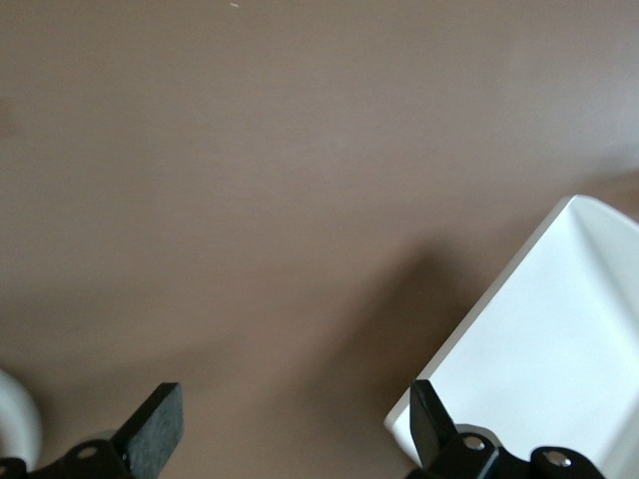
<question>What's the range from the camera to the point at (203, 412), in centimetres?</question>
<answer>36.6 cm or so.</answer>
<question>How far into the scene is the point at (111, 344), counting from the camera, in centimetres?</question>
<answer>It's 33.1 cm away.</answer>
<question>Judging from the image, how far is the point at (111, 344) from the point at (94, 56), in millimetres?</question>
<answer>Roughly 240 mm.</answer>
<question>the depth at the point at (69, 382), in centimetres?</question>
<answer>Roughly 32.1 cm from the viewpoint.</answer>
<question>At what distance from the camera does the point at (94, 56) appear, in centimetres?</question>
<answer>That's 31.1 cm.</answer>
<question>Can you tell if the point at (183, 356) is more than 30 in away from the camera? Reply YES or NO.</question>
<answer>NO</answer>
